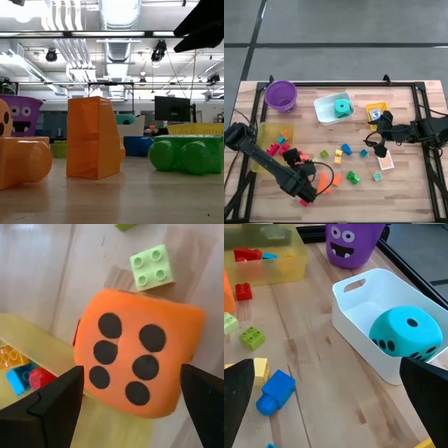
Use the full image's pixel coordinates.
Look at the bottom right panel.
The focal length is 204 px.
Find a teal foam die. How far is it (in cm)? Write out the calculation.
Pixel: (406, 334)
Opposite edges: (385, 312), (430, 357)
Apparent size = sqrt((430 - 385)^2 + (357 - 312)^2) = 64 px
True size: about 9.4 cm
Distance = focal length * true size / apparent size = 204 * 9.4 / 64 = 30.0 cm
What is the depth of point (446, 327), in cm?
33.9
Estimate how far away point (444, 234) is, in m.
2.849
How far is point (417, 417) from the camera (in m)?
0.298
